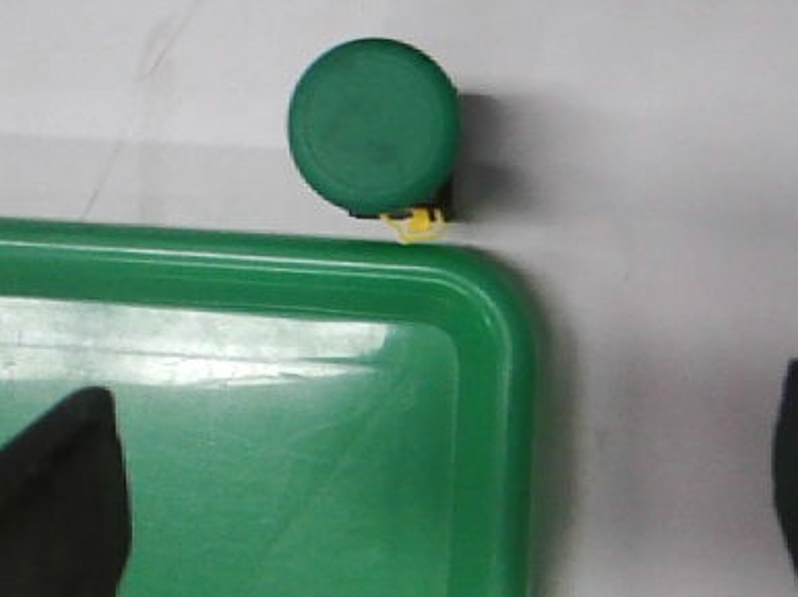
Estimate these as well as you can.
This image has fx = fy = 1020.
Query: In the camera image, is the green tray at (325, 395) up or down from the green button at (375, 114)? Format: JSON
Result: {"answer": "down"}
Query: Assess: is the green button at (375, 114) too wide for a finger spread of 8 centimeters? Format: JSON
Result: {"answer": false}
